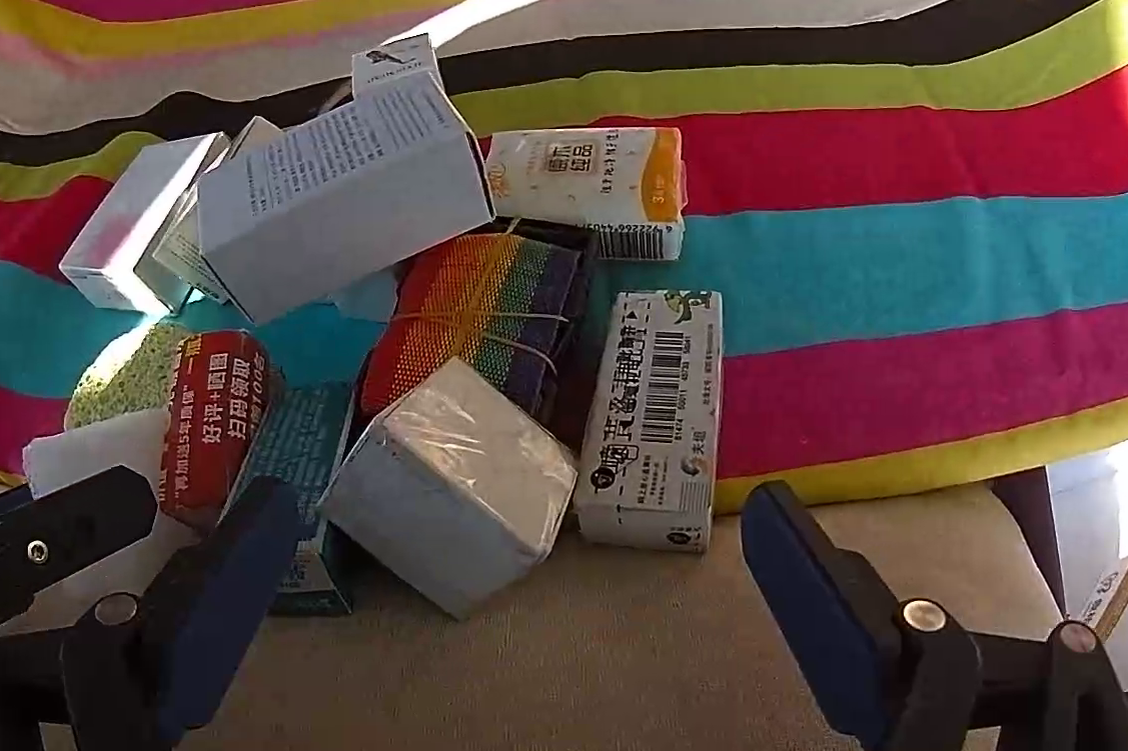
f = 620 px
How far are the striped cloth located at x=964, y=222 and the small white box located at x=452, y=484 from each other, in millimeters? Approx. 223 mm
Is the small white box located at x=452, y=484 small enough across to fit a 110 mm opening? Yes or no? Yes
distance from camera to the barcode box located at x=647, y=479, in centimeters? Approx. 14.0 cm
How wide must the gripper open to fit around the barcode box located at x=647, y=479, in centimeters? Approx. 3.3 cm
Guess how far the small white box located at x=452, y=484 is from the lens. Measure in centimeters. Approx. 11.7 cm
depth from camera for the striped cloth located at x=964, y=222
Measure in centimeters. Approx. 20.1 cm
